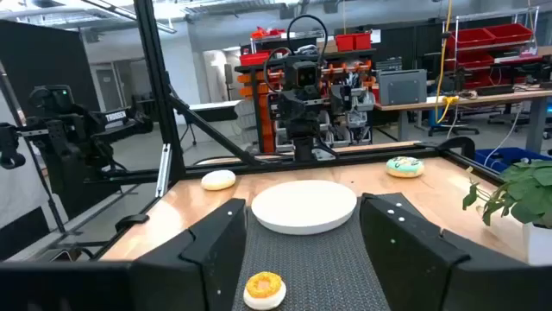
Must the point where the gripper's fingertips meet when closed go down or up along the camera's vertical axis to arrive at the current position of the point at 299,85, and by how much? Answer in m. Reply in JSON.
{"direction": "up", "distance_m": 0.173}

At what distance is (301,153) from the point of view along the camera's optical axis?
772 mm

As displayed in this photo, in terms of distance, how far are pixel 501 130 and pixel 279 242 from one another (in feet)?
13.011

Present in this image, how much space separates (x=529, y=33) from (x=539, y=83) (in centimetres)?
114.9

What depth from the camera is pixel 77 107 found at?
739 millimetres

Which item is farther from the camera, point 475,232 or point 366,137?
point 366,137

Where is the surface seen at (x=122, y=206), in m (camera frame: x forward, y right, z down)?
(2.670, -1.478, 0.468)

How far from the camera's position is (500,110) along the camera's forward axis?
3.760 m

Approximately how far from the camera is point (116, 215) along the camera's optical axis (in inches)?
99.23

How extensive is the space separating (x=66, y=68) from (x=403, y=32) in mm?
3906

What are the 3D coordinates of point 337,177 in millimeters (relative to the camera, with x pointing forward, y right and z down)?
(681, 146, 48)

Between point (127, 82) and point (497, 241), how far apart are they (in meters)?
4.983

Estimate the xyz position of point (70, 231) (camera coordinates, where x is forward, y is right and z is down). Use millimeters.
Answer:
(2263, -1678, 594)

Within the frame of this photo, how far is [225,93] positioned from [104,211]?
260.2 cm

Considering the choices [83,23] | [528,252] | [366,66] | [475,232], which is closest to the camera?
[528,252]

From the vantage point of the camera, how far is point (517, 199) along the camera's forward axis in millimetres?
290

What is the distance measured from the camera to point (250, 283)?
335mm

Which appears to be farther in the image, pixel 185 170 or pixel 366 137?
pixel 366 137

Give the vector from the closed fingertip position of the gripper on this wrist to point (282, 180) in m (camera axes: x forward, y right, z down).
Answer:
(0.587, 0.003, 0.039)

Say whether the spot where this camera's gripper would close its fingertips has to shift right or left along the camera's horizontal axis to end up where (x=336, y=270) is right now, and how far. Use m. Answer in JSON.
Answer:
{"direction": "right", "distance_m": 0.067}

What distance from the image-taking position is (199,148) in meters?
3.463

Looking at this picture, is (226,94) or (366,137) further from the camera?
(226,94)

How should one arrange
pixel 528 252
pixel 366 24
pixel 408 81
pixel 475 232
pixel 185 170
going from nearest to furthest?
pixel 528 252, pixel 475 232, pixel 185 170, pixel 408 81, pixel 366 24

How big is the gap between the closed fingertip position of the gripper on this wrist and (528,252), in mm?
362

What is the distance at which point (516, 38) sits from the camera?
3126 mm

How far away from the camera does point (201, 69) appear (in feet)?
14.715

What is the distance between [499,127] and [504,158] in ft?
4.480
